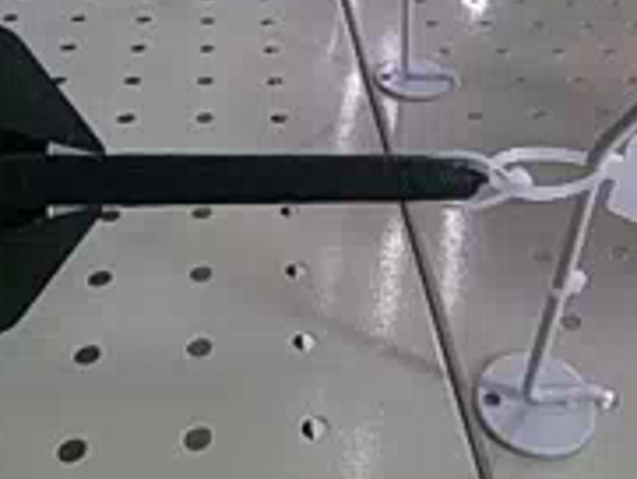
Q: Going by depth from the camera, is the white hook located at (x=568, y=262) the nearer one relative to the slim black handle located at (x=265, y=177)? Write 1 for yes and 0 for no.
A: 0
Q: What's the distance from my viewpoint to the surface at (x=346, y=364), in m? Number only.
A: 0.216
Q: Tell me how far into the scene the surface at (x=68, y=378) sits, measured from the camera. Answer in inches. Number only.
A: 8.3
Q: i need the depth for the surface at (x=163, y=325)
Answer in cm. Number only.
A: 22.4
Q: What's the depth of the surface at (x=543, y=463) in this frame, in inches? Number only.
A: 7.6
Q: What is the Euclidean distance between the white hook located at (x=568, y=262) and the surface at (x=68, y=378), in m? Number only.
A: 0.131
